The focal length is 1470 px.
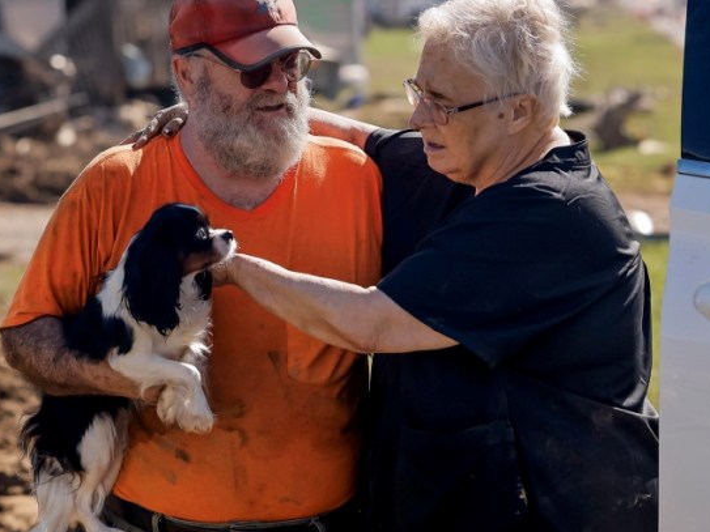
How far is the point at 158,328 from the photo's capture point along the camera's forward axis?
3.06 meters

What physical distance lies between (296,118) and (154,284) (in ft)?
1.70

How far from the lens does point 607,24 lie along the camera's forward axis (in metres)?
63.8

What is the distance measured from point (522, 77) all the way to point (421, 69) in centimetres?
22

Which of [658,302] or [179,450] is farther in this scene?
[658,302]

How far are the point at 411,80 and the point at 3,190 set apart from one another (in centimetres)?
1226

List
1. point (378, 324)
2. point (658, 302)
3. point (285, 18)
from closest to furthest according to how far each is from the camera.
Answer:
point (378, 324) → point (285, 18) → point (658, 302)

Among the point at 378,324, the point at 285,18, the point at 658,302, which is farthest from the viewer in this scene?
the point at 658,302

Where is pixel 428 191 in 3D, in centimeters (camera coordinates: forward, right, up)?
(335, 17, 17)

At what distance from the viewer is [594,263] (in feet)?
9.20

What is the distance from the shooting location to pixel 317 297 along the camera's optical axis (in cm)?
285

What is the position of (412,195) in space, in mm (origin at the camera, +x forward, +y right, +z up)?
(3371, 132, 162)

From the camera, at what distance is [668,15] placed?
205ft

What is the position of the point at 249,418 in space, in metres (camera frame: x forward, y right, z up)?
(3.23, -0.23, -0.34)

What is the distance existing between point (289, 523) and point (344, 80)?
20242mm

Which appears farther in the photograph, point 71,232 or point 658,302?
point 658,302

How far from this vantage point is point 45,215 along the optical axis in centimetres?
1363

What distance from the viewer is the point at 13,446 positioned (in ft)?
21.8

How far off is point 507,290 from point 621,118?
15068mm

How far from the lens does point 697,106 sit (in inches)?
108

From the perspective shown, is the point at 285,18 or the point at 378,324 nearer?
the point at 378,324

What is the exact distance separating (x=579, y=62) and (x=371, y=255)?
0.65m

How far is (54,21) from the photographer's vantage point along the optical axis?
23.2m
